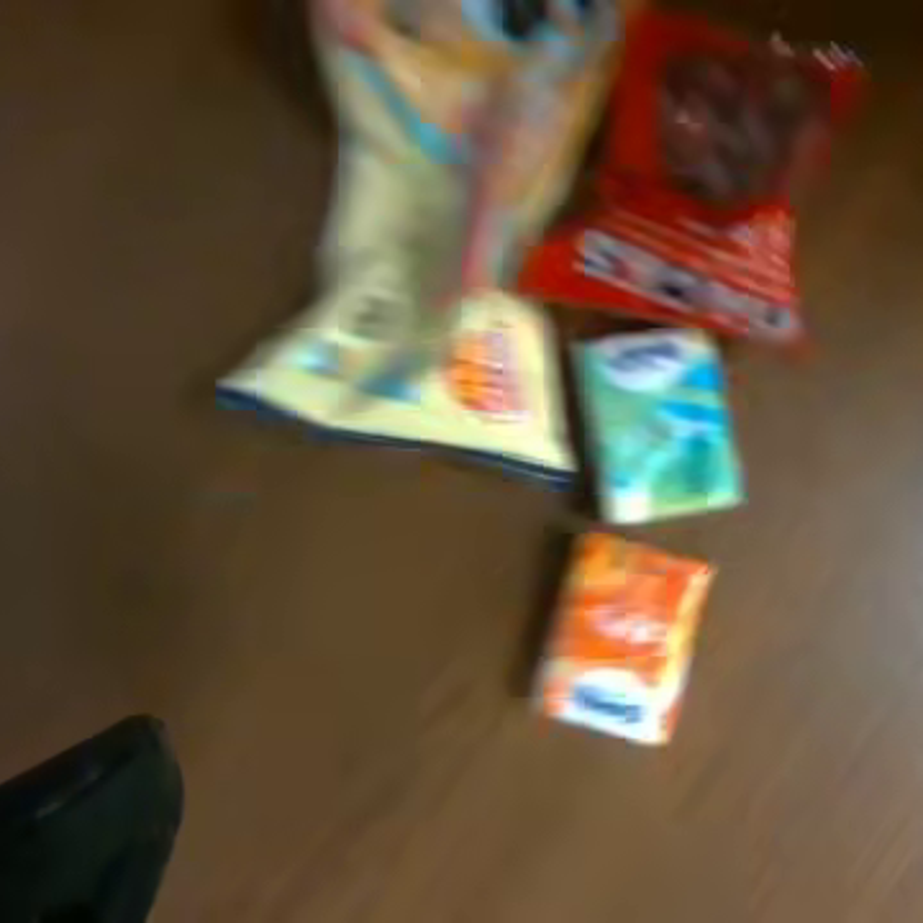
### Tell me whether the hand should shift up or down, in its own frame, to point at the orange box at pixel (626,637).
down

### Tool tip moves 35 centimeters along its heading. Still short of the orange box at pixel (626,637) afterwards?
no

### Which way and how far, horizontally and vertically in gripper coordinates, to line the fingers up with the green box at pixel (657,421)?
right by 3.1 centimeters, then down by 5.4 centimeters

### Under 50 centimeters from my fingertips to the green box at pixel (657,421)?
yes

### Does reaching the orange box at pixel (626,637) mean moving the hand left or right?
right

